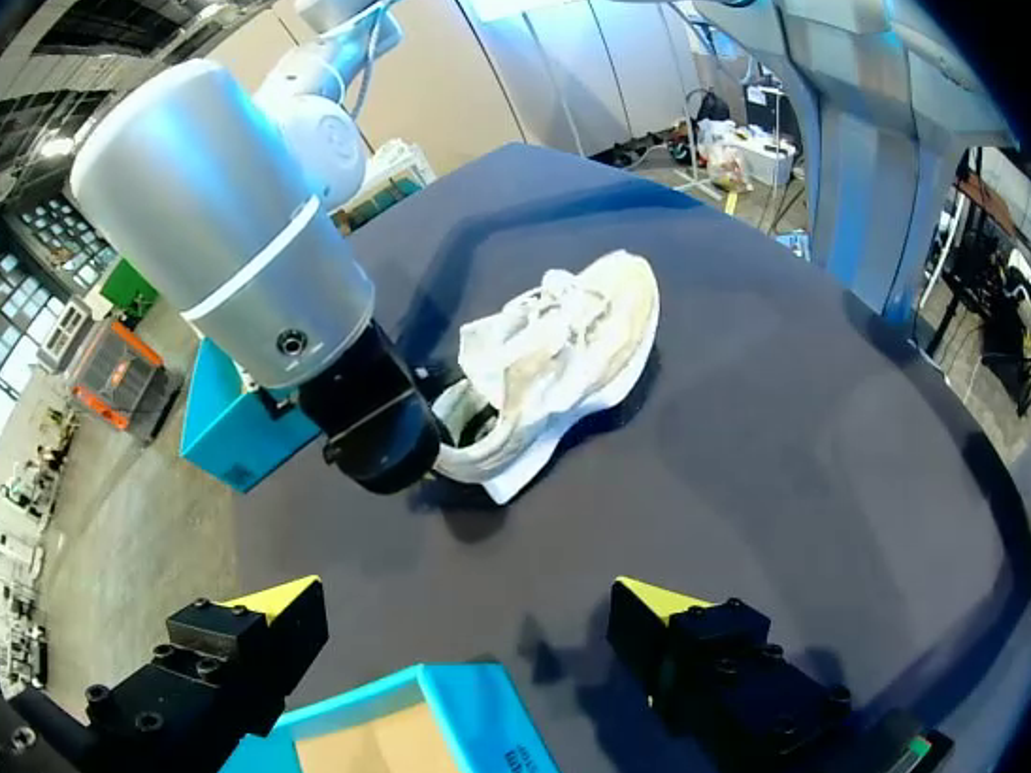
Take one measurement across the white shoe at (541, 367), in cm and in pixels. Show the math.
Physical span ≈ 12.2 cm
Opposite edges: (497, 316), (584, 415)
Span in the image = √((584 − 497)² + (415 − 316)²) = 132 px
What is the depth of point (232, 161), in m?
0.114
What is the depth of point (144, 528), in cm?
226.7
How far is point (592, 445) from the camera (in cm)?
40.1
